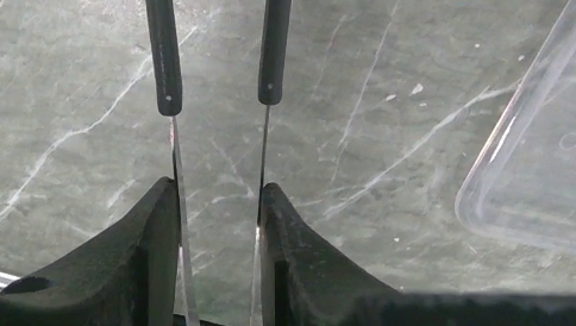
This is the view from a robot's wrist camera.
If I'm looking through this camera, how far away is point (x=381, y=121)? Reply in plain English.
It's 0.265 meters away.
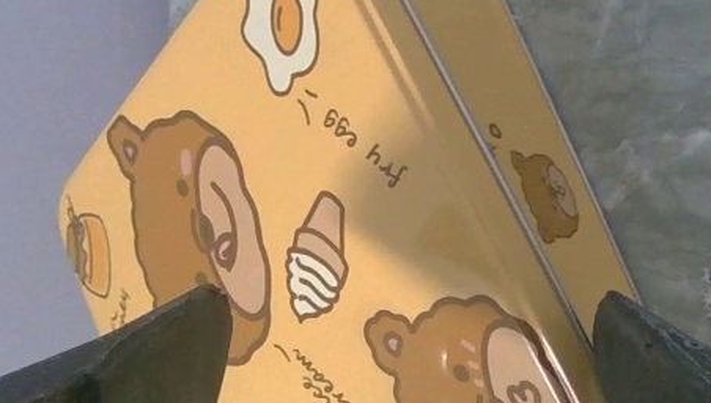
If I'm looking through this camera, how far away is point (x=0, y=36)? Reply in plain English.
It's 0.321 meters away.
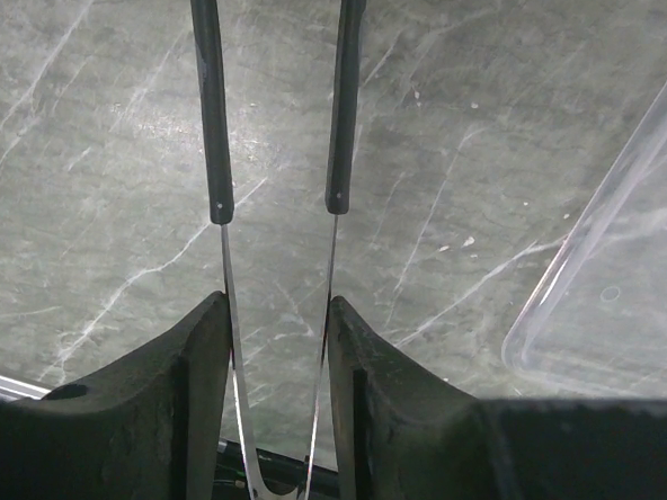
If I'm looking through this camera, how far away is point (x=526, y=16)? Reply in plain English.
It's 0.204 meters away.
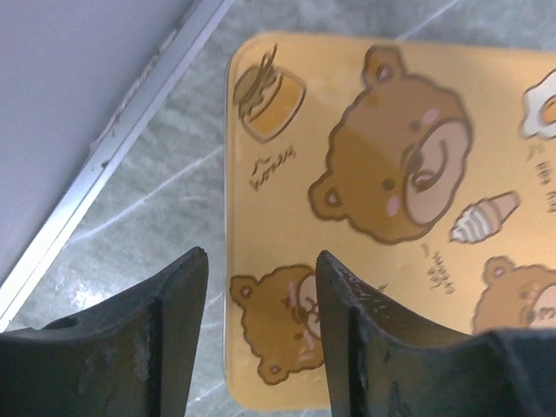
If I'm looking through this camera, how far away is point (x=52, y=157)? Reply in plain English.
It's 0.203 meters away.
